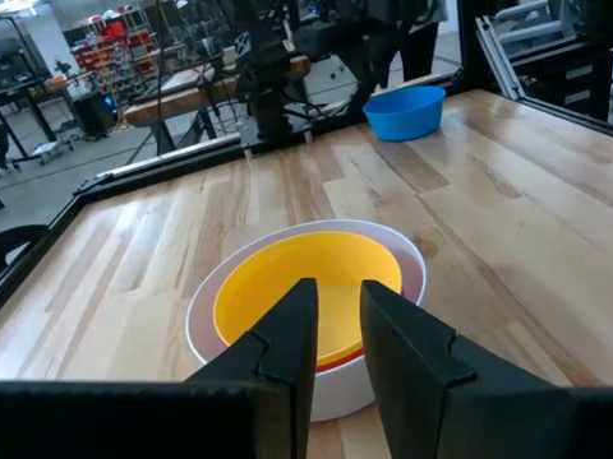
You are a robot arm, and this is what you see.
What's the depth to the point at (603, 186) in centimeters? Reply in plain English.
About 37.2 centimetres.

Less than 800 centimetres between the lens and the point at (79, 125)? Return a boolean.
true

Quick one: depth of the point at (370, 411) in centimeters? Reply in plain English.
The camera is 24.1 centimetres from the point at (370, 411).

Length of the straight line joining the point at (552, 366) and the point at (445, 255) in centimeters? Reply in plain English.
12.7 centimetres

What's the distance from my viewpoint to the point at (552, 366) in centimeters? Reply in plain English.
Estimated at 23.6 centimetres.

